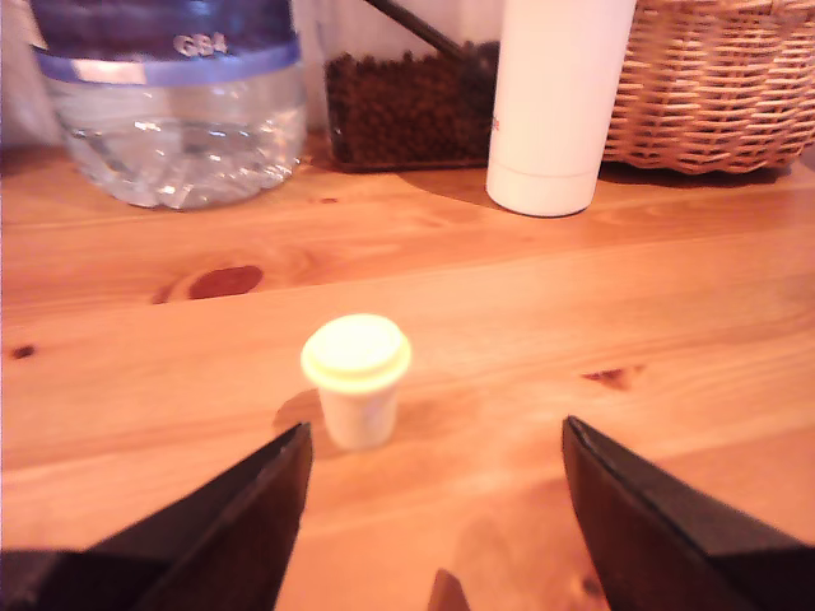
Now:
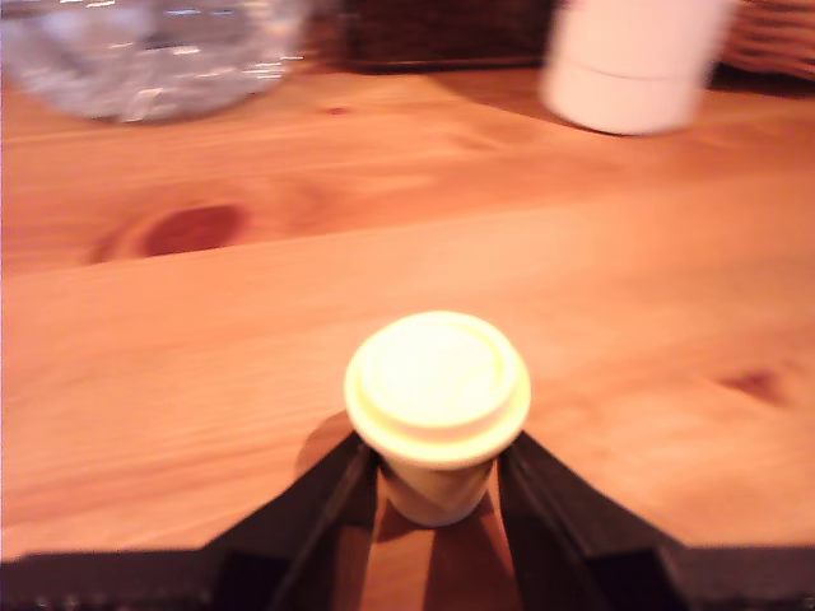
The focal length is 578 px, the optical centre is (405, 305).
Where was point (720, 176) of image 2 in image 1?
[609, 244]
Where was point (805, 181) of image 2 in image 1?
[672, 247]
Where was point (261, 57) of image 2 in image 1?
[271, 162]
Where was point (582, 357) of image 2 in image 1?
[493, 361]
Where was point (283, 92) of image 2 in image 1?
[287, 187]
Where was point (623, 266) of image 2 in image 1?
[529, 305]
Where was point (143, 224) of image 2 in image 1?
[188, 279]
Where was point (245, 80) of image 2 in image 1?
[259, 179]
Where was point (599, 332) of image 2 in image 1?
[506, 346]
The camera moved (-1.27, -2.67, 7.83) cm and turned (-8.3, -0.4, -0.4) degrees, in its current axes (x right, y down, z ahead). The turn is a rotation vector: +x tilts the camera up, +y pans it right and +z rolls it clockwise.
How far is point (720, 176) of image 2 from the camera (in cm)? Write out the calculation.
Match in image 1: (609, 244)
Lens distortion: small
With the camera's turn undone = (609, 244) rotated by (8.3, 0.4, 0.4) degrees = (620, 159)
Shift in x = 620 − 720 = -100 px
Pixels from centre = 620 − 405 = 215 px
Depth = (focal length × move right − pixels from centre × move ahead) / shift = (578 × (-1.27) − 215 × 7.83) / (-100) = (-734.06 − 1683.45) / (-100) = -2417.51 / (-100) = 24.2 cm
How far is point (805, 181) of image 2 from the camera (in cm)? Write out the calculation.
Match in image 1: (672, 247)
Lens distortion: small
With the camera's turn undone = (672, 247) rotated by (8.3, 0.4, 0.4) degrees = (684, 162)
Shift in x = 684 − 805 = -121 px
Pixels from centre = 684 − 405 = 279 px
Depth = (focal length × move right − pixels from centre × move ahead) / shift = (578 × (-1.27) − 279 × 7.83) / (-121) = (-734.06 − 2184.57) / (-121) = -2918.63 / (-121) = 24.1 cm
